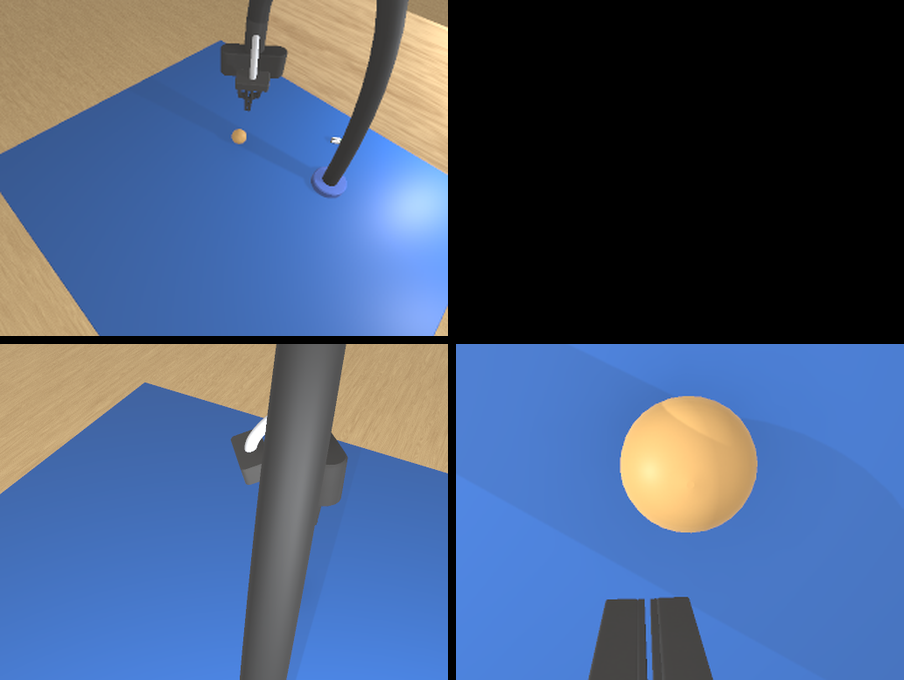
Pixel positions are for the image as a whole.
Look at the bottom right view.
Is the spot at pixel (738, 395) nearer to the point the photo was taken from than the ball at (688, 464)?
=> no
How far into the scene is the spot at pixel (775, 449), counting from the camera (inches)?
=> The camera sees the spot at pixel (775, 449) at a depth of 10.5 inches.
Estimate the distance from the camera to the spot at pixel (707, 585). [inches]
=> The camera is separated from the spot at pixel (707, 585) by 11.2 inches.
Is the spot at pixel (798, 525) nearer than 17 inches to the camera or not?
=> yes
Distance between the ball at (688, 464) and the spot at pixel (798, 525) please
[inches]
=> Straight-line distance, the ball at (688, 464) to the spot at pixel (798, 525): 2.6 inches.
What is the distance between the camera and the spot at pixel (532, 541) (inches)?
=> The spot at pixel (532, 541) has a depth from the camera of 10.9 inches.
I want to know how far the spot at pixel (860, 656) is from the camera. [inches]
=> The picture puts the spot at pixel (860, 656) at a depth of 11.6 inches.
